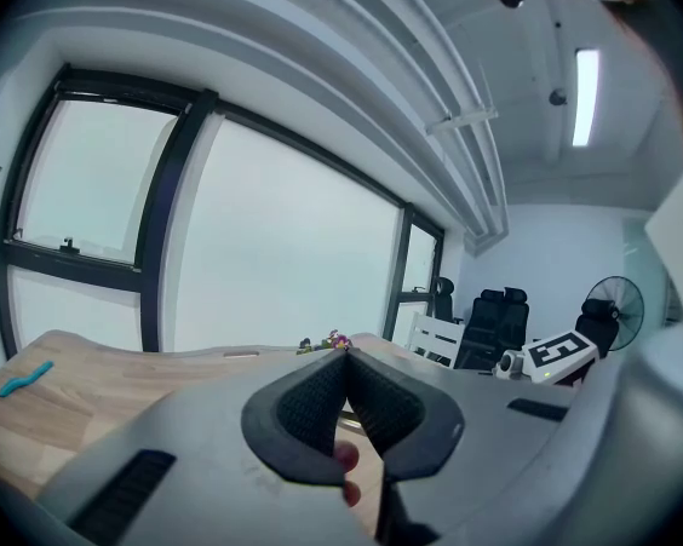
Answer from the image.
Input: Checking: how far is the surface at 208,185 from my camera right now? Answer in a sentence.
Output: The camera sees the surface at 208,185 at a depth of 70cm.
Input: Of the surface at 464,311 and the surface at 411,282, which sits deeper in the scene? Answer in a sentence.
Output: Depth comparison of the surface at 464,311 and the surface at 411,282: the farther is the surface at 464,311.
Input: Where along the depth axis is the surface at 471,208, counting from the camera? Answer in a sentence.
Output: The depth of the surface at 471,208 is 178cm.
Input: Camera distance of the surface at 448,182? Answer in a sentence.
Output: From the lens, the surface at 448,182 is about 141cm away.
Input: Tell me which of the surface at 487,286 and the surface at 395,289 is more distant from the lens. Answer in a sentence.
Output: Of the surface at 487,286 and the surface at 395,289, the camera is farther from the surface at 487,286.
